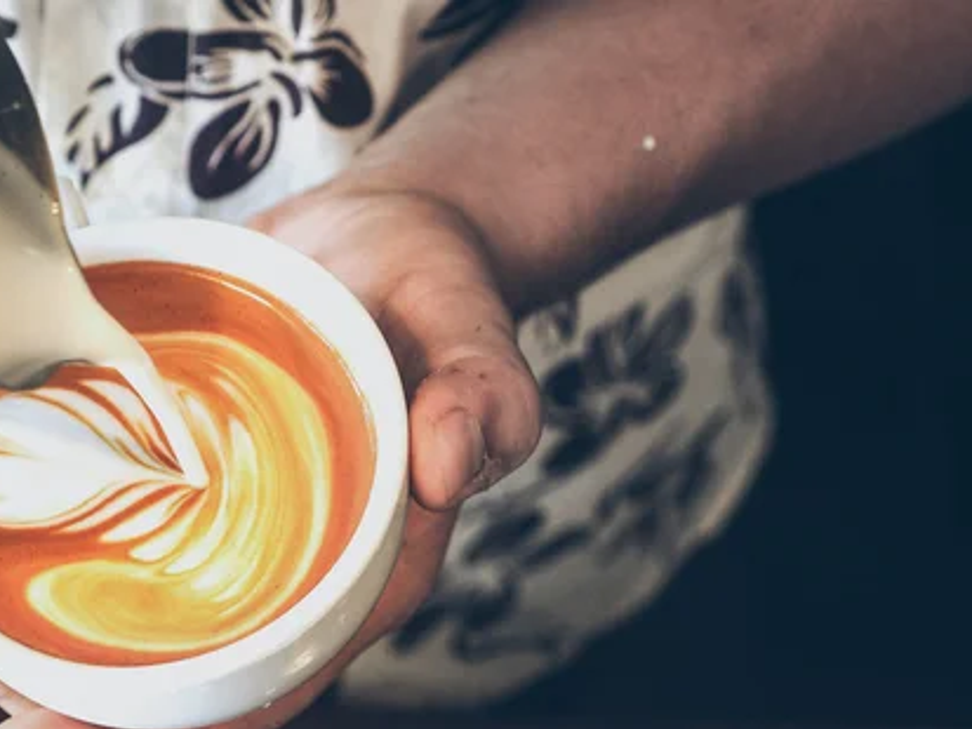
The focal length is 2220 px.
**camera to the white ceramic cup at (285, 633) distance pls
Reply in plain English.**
The distance from the camera to the white ceramic cup at (285, 633) comes out to 44.4 centimetres.

